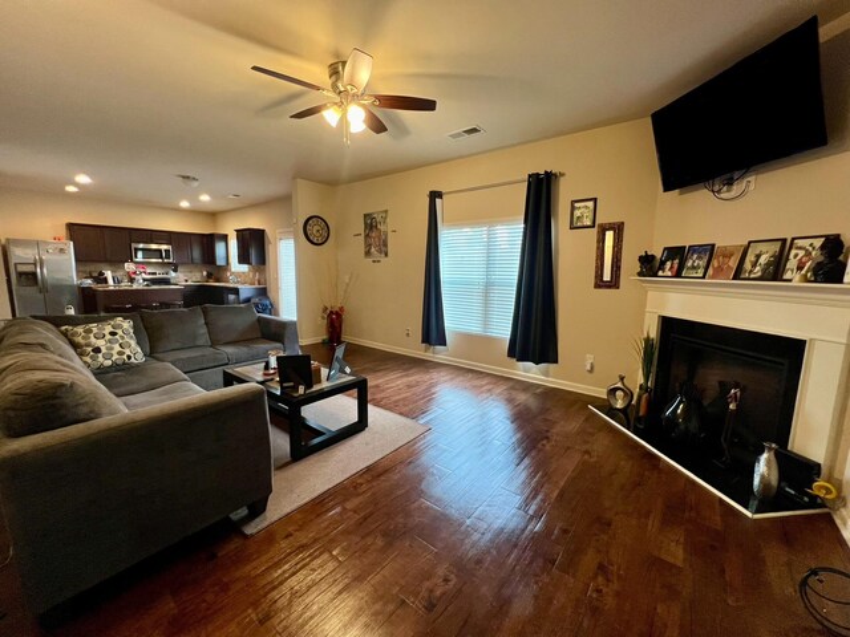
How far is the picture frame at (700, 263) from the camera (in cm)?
259.3
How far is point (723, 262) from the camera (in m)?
2.41
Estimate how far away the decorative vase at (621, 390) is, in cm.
291.2
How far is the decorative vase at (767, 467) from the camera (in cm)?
186.4
